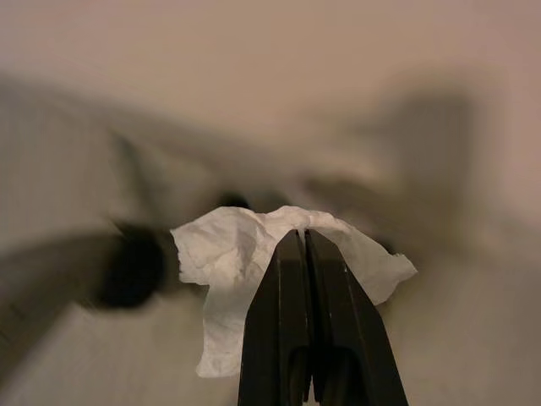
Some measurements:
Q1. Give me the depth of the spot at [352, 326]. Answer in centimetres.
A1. ~6.8 cm

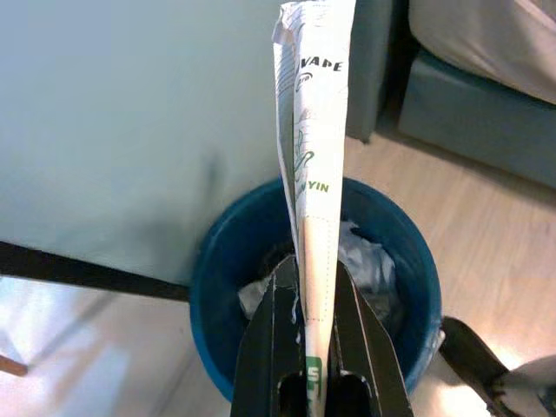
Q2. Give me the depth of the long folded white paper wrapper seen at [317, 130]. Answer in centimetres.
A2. ~8.0 cm

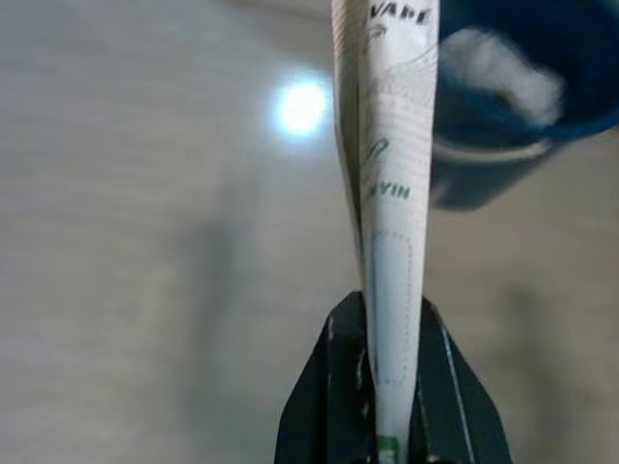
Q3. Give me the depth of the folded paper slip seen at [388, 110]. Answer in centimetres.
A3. ~8.0 cm

